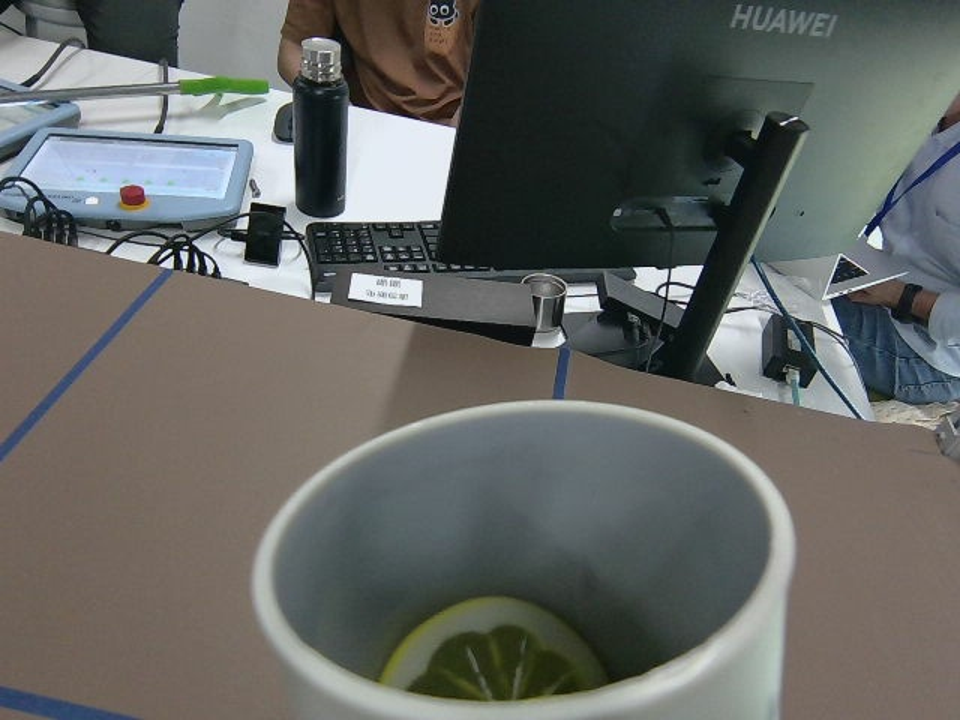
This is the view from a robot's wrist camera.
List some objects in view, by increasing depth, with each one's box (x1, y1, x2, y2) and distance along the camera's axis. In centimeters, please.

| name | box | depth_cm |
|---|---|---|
| lemon slice | [380, 597, 608, 702] | 14.7 |
| black computer monitor | [440, 0, 960, 268] | 63.3 |
| black rectangular box | [330, 272, 536, 345] | 77.6 |
| small metal cup | [522, 273, 567, 333] | 84.8 |
| black power adapter | [762, 315, 816, 388] | 85.2 |
| black water bottle | [292, 38, 348, 218] | 86.8 |
| black power adapter | [244, 202, 285, 267] | 87.2 |
| black keyboard | [306, 220, 636, 292] | 90.8 |
| black keyboard | [831, 255, 868, 284] | 109.3 |
| black computer mouse | [273, 104, 294, 142] | 113.6 |
| green-handled screwdriver | [0, 76, 268, 105] | 114.8 |

